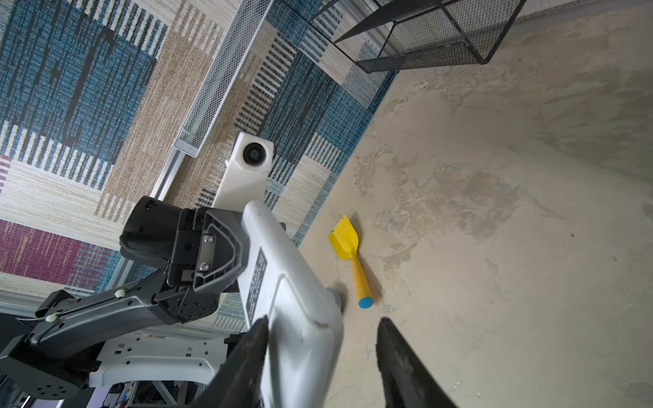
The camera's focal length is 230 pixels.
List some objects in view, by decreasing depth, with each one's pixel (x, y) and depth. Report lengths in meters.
1. yellow toy shovel: [344, 239]; 0.512 m
2. patchwork rug: [96, 96]; 0.500 m

